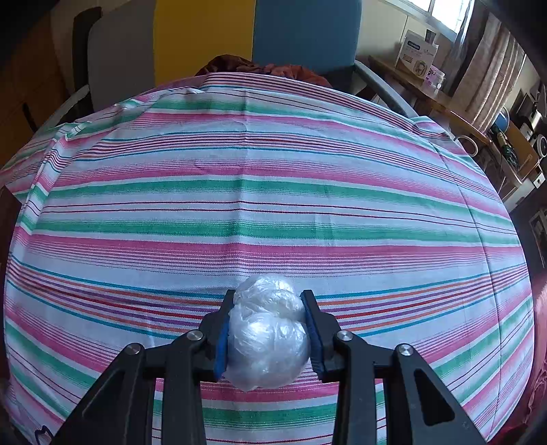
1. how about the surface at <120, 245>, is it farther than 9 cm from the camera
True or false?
true
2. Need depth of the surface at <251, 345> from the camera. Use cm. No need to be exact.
about 9 cm
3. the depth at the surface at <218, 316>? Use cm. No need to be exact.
about 9 cm
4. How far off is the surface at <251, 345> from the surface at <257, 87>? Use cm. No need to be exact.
about 32 cm
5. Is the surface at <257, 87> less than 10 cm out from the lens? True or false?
false
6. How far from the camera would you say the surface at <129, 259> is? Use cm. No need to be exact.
about 14 cm
